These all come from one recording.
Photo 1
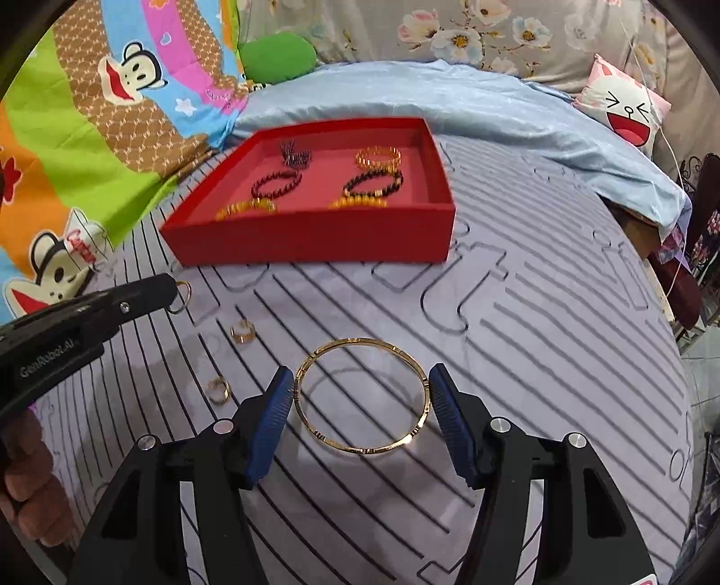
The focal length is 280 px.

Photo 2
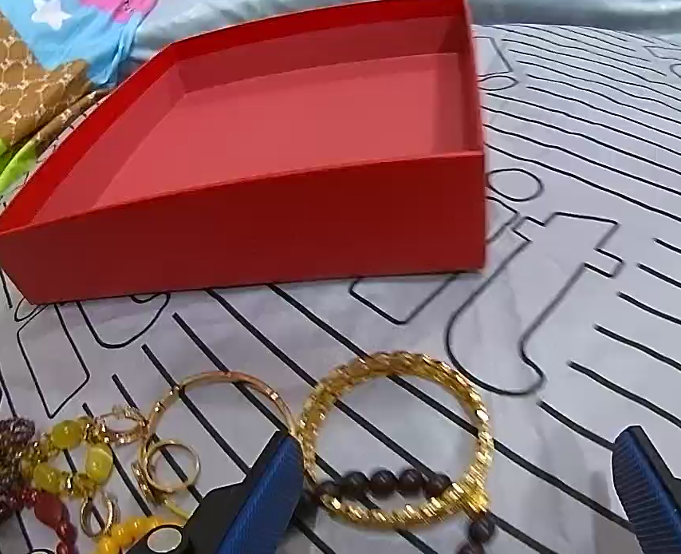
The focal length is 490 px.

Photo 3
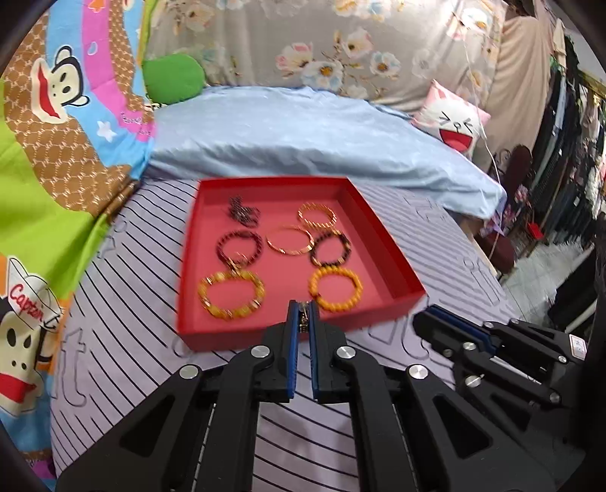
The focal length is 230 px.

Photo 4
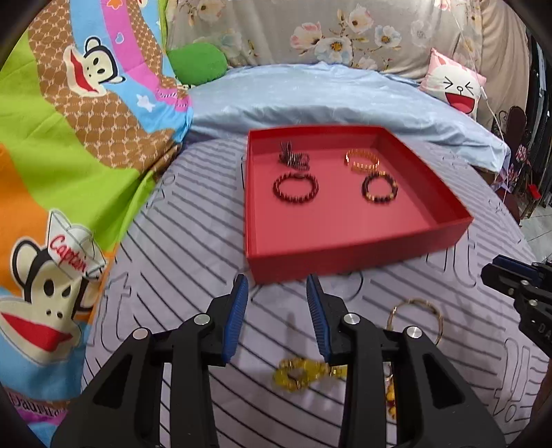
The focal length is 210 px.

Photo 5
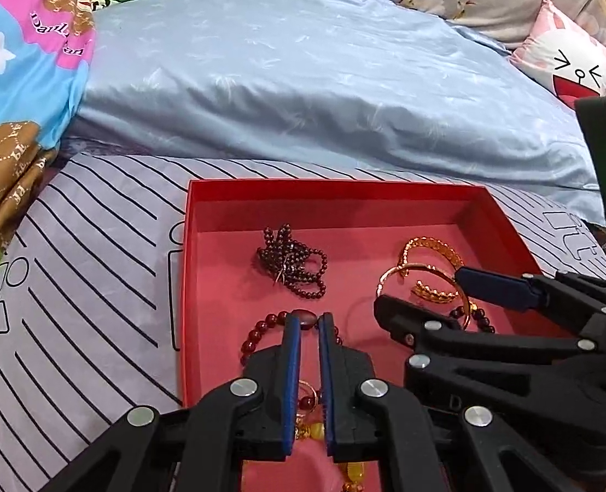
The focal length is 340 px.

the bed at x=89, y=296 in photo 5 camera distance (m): 0.19
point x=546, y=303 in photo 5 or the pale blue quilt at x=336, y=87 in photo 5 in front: point x=546, y=303 in photo 5
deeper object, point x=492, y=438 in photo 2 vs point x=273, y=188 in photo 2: point x=273, y=188 in photo 2
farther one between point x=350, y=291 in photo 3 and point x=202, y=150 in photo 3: point x=202, y=150 in photo 3
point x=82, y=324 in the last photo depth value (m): 0.18
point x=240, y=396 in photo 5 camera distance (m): 0.07
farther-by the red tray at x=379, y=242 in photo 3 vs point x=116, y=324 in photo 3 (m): 0.11
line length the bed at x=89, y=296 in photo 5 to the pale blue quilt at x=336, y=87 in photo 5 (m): 0.33
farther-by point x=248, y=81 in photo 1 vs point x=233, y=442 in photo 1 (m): 0.66
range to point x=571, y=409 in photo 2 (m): 0.13
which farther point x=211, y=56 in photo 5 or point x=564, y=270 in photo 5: point x=211, y=56 in photo 5
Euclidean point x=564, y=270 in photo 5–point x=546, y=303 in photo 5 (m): 0.21
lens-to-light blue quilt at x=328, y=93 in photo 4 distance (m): 0.53
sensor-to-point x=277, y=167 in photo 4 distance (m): 0.32
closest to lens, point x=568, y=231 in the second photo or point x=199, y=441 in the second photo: point x=199, y=441 in the second photo
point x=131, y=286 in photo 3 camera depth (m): 0.22
